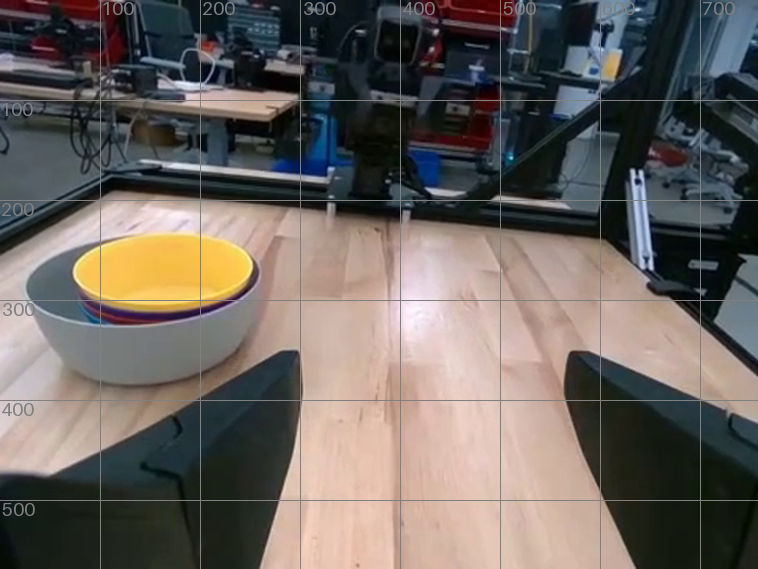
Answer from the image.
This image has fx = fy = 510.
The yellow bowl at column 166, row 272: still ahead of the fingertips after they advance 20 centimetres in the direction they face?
yes
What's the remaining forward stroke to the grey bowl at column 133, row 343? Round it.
In the pointing direction, the distance still to close between the jaws and the grey bowl at column 133, row 343 is 21 centimetres.
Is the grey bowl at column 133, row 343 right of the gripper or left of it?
Horizontally, the grey bowl at column 133, row 343 is offset from the gripper to the left.
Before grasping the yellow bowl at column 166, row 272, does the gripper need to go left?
yes
